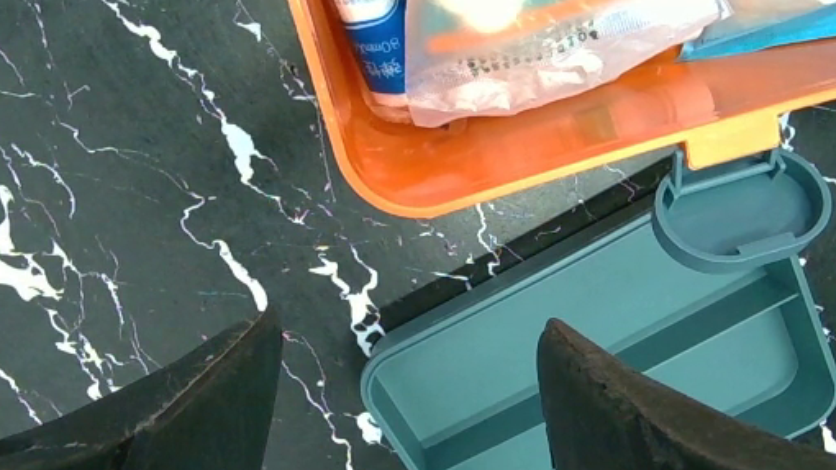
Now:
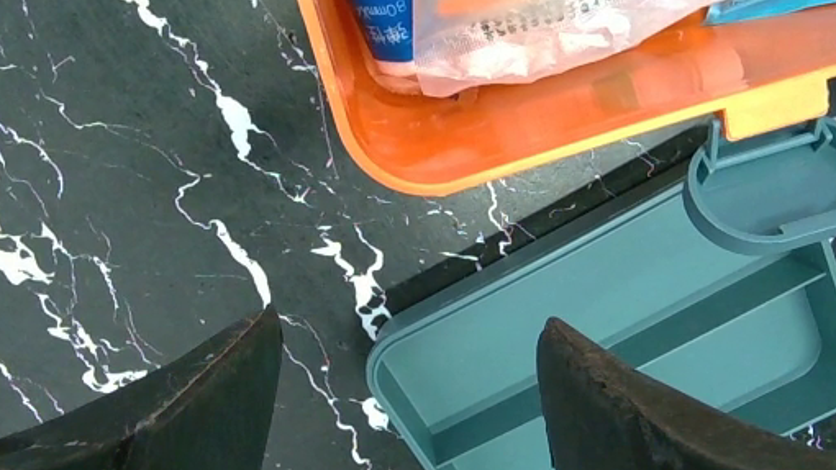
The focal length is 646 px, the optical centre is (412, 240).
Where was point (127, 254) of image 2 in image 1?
[133, 272]
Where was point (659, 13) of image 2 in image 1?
[628, 54]
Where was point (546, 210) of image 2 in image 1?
[533, 232]
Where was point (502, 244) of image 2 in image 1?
[491, 265]
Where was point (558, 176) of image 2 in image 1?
[543, 200]
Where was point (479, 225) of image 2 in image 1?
[469, 246]
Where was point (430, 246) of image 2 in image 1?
[422, 266]
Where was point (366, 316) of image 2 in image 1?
[361, 333]
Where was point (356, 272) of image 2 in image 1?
[352, 291]
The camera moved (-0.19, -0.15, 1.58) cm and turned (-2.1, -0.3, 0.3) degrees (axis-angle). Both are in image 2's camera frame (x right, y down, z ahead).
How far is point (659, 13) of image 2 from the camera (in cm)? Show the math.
Match in image 1: (628, 54)
Lens distortion: small
Without the rotation = (628, 54) rotated by (2.1, 0.3, -0.3) degrees = (633, 27)
Shift in x = 633 − 659 = -26 px
Pixels from centre = 633 − 412 = 221 px
Depth = (focal length × move right − pixels from centre × move ahead) / shift = (646 × (-0.19) − 221 × 1.58) / (-26) = (-122.74 − 349.18) / (-26) = -471.92 / (-26) = 18.2 cm
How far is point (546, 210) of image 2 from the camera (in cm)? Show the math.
Match in image 1: (533, 232)
Lens distortion: small
Without the rotation = (533, 232) rotated by (2.1, 0.3, -0.3) degrees = (537, 208)
Shift in x = 537 − 546 = -9 px, too small to triangulate
Estimated depth ≈ 30.2 cm
